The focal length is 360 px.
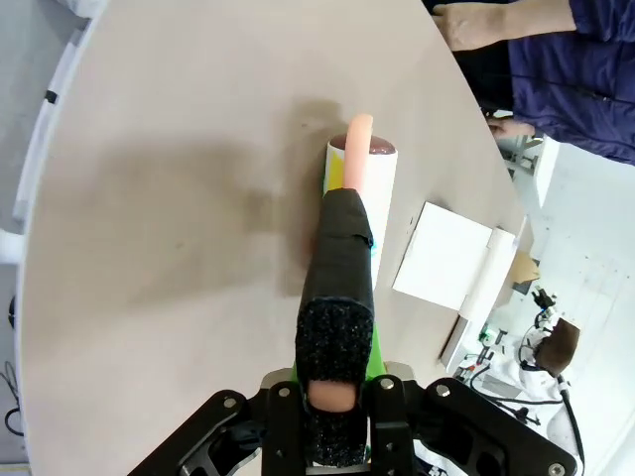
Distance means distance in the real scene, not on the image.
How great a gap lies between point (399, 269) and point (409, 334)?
172 millimetres

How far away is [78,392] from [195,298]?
0.084 meters

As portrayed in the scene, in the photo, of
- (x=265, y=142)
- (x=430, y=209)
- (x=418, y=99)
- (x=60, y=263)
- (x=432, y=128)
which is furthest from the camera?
(x=430, y=209)

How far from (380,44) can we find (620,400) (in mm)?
4389

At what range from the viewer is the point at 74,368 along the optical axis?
0.458 feet

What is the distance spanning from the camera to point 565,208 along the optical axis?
130.47 inches

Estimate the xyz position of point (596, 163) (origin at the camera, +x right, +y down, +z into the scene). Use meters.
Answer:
(3.023, -1.043, 3.087)

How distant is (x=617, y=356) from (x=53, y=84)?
14.367 ft

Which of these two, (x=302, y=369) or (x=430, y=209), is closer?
(x=302, y=369)

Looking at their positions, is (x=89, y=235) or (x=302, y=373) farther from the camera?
(x=89, y=235)

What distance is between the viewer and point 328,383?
0.098m

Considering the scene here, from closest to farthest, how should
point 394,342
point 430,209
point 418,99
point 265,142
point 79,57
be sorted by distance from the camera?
point 79,57
point 265,142
point 418,99
point 430,209
point 394,342

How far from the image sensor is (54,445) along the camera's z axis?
13.8 centimetres

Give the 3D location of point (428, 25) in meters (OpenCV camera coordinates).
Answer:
(0.084, -0.189, 0.242)

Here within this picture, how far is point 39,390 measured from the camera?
0.411ft

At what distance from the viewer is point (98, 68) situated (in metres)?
0.101

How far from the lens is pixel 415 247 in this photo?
1.246 ft

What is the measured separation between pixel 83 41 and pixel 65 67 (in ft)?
0.038

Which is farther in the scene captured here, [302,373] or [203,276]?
[203,276]

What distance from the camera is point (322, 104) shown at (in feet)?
0.650

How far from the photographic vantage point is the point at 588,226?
10.326 ft

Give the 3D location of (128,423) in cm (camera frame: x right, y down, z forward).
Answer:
(-11.8, 10.1, 17.8)

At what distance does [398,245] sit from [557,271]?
3.858 meters
